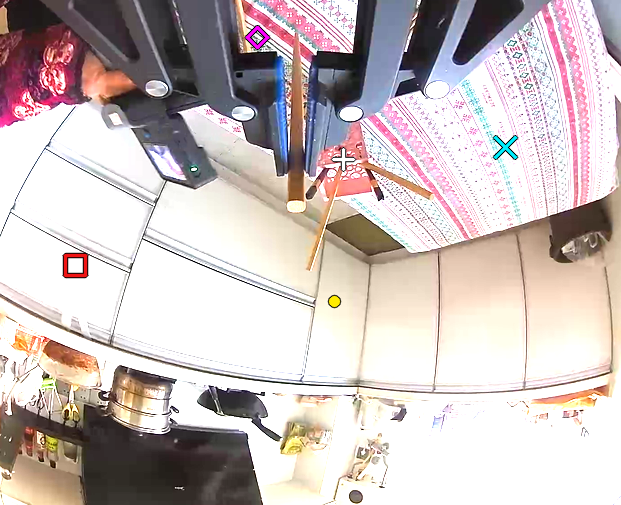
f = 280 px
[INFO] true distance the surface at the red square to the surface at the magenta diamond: 70.2cm
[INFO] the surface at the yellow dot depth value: 125.2cm
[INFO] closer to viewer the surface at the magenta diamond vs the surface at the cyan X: the surface at the magenta diamond
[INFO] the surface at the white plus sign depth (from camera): 33.2cm
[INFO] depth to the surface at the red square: 54.3cm
